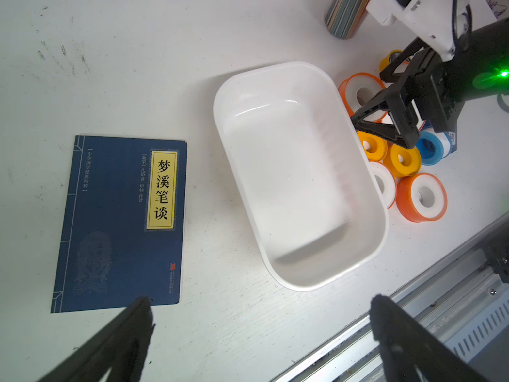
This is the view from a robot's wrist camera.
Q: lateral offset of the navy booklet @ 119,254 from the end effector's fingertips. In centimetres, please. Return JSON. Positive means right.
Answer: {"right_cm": -16.7}
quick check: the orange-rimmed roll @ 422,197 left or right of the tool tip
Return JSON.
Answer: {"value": "right"}
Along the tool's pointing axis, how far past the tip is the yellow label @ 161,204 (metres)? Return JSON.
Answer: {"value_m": 0.165}
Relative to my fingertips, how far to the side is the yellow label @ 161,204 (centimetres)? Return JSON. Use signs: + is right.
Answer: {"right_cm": -12.9}
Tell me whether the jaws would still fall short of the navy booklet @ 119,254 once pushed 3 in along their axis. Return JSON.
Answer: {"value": true}
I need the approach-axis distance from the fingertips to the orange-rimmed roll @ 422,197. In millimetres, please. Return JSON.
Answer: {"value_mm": 238}
